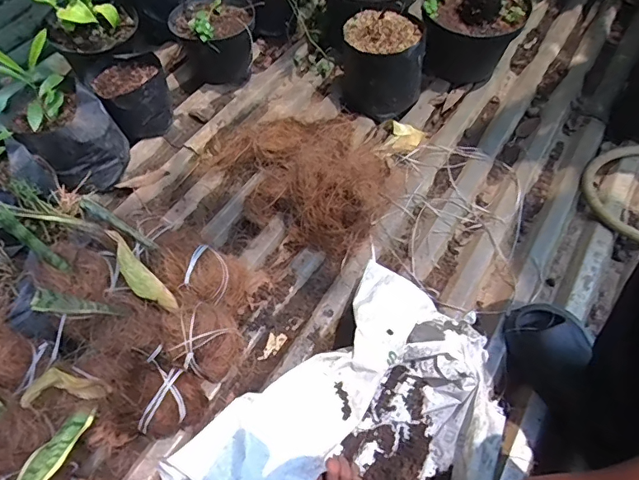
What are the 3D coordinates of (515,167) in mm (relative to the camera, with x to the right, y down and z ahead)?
(379, -139, 903)

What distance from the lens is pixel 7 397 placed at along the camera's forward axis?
0.568m

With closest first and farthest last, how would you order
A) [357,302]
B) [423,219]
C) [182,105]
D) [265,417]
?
1. [265,417]
2. [357,302]
3. [423,219]
4. [182,105]

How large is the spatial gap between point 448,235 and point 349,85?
0.363 m

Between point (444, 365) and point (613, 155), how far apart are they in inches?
22.98

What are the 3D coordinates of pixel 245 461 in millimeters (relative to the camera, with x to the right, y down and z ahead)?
(-79, 236, 513)

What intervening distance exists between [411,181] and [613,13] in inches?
33.18

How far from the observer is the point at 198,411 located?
64.6cm

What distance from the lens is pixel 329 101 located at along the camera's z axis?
98.6cm

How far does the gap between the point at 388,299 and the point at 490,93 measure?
626 mm

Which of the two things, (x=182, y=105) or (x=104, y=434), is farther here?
(x=182, y=105)

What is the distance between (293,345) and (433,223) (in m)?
0.325

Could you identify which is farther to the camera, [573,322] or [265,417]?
[573,322]

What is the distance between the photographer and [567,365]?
65.7 centimetres

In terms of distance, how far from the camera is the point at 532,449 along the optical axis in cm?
64.2

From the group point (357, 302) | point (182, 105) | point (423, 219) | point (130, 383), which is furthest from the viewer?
point (182, 105)

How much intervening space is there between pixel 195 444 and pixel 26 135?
560 mm

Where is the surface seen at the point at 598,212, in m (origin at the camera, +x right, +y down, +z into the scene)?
(0.497, -0.049, 0.833)

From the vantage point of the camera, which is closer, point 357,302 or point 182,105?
point 357,302

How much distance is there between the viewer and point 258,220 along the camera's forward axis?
0.783 metres

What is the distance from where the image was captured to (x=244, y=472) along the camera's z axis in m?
0.507

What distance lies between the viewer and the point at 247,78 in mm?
1047

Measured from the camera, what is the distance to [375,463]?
24.99 inches
